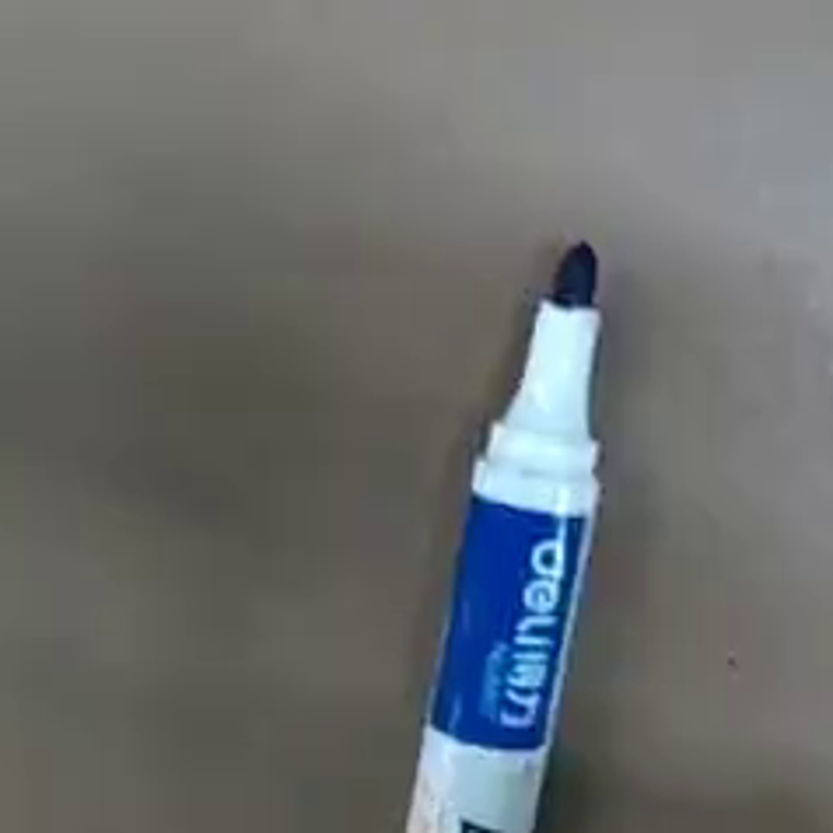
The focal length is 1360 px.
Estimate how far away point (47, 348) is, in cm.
16.5
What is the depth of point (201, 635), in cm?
16.8
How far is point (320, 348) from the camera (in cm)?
16.3
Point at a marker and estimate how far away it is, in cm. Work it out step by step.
Pixel: (477, 775)
Edges: (420, 755), (544, 779)
Size in the image = sqrt((544 - 420)^2 + (779 - 755)^2) = 126 px
True size: about 1.5 cm
Depth = focal length * true size / size in the image = 1360 * 1.5 / 126 = 16.2 cm
